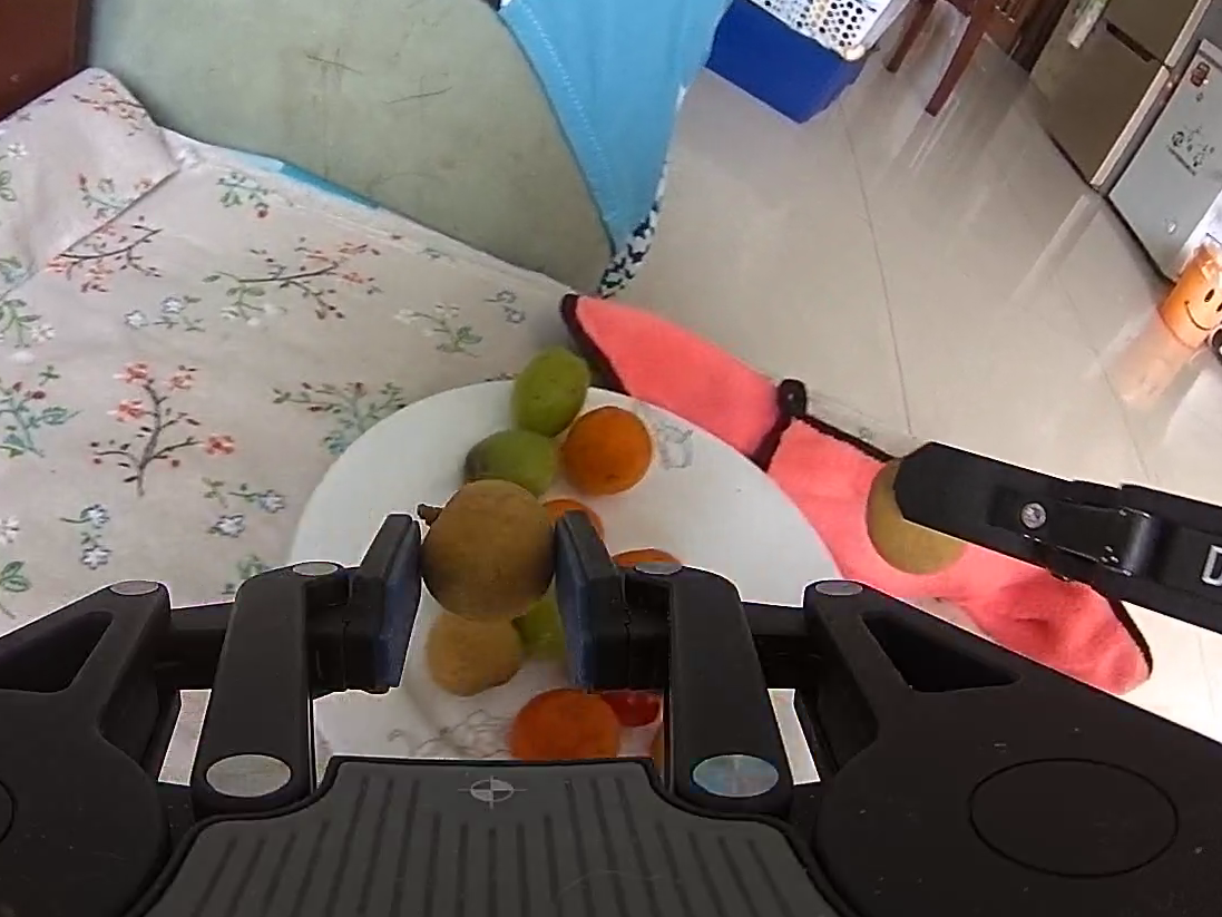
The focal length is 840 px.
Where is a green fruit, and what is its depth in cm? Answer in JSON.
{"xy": [551, 386], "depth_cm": 30.8}
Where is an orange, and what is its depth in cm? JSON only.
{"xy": [607, 450], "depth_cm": 29.7}
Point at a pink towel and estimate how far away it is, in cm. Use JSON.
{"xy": [1065, 626], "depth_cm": 29.5}
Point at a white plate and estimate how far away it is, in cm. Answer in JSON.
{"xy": [701, 506], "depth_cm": 31.6}
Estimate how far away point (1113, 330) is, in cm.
155.0
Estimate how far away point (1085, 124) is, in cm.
253.0
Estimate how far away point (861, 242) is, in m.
1.348
